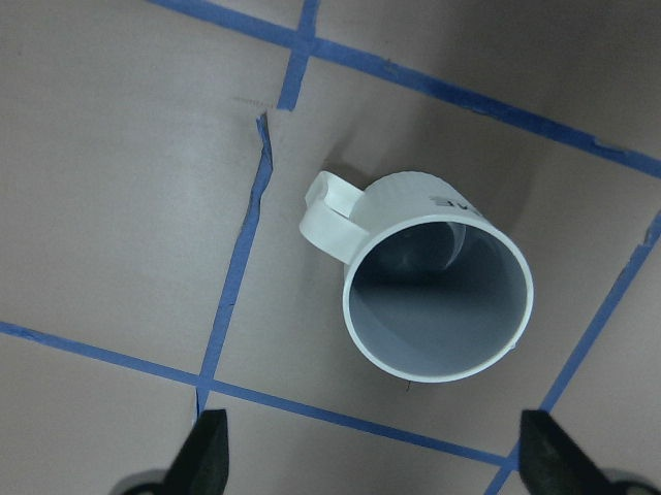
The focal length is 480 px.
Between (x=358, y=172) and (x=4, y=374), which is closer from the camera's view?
(x=358, y=172)

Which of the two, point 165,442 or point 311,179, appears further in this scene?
point 165,442

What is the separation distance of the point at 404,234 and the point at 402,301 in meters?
0.04

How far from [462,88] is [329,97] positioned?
75 millimetres

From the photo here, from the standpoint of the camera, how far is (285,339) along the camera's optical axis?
342 mm

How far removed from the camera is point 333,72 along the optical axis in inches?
10.62

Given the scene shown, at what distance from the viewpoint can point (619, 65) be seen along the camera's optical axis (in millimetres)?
268

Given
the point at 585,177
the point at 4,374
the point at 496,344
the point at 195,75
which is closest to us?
the point at 496,344

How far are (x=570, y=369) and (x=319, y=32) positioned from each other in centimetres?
29.0

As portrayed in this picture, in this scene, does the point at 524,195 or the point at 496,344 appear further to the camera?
the point at 524,195

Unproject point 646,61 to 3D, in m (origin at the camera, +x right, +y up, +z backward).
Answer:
(0.171, 0.103, -0.267)

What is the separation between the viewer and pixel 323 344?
1.129ft

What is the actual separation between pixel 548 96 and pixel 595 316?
15.8cm

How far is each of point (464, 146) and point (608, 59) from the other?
0.09m

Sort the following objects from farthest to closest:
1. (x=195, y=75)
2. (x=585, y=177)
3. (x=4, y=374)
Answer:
(x=4, y=374)
(x=585, y=177)
(x=195, y=75)

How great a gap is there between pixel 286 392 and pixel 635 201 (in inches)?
10.58

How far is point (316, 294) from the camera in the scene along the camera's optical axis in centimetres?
32.7

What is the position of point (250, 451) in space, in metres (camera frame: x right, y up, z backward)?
(-0.070, -0.162, -0.381)

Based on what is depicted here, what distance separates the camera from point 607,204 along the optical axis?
30.1 centimetres

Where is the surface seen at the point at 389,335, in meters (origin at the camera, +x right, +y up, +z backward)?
(0.027, -0.047, -0.253)

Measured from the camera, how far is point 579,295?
1.074 feet

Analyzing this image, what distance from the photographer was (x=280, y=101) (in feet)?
0.91

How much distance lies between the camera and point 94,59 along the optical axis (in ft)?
0.88
